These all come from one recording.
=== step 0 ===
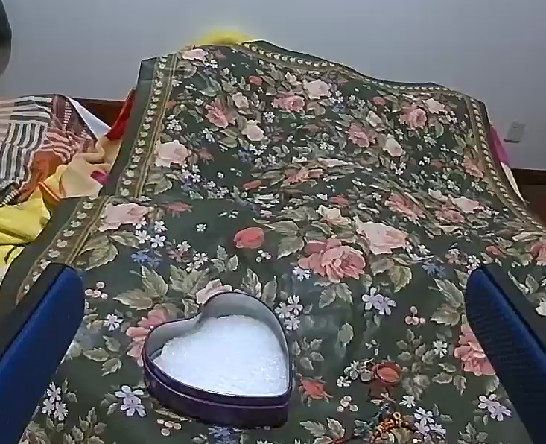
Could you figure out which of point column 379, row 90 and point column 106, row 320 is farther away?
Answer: point column 379, row 90
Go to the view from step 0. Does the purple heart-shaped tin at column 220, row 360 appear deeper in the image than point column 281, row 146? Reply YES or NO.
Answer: NO
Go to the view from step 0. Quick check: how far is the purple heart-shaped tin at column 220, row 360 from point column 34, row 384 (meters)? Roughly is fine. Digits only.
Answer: 0.21
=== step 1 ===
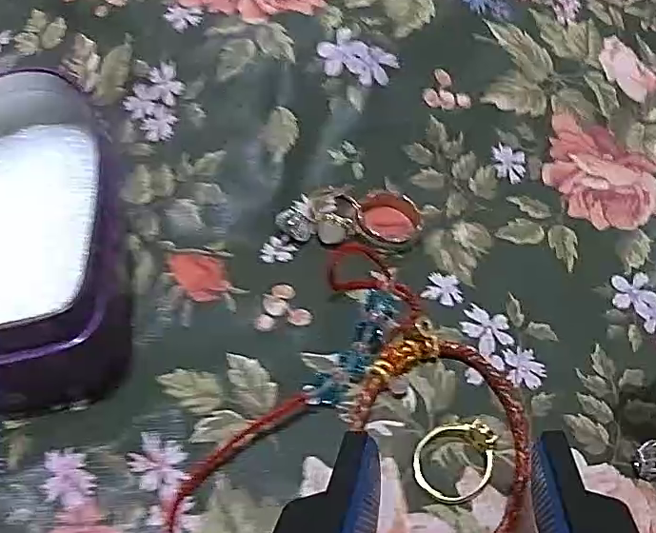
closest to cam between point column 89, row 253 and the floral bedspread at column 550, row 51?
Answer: point column 89, row 253
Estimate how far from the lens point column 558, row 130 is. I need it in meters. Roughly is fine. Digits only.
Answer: 0.21
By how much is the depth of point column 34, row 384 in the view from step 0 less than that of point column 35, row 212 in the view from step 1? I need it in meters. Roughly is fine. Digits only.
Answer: 0.05
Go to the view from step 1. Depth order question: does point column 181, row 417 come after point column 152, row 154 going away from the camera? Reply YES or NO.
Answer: NO
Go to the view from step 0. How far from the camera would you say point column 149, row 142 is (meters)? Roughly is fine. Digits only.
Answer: 0.65
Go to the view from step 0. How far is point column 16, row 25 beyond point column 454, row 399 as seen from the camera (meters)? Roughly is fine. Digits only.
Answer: 1.07
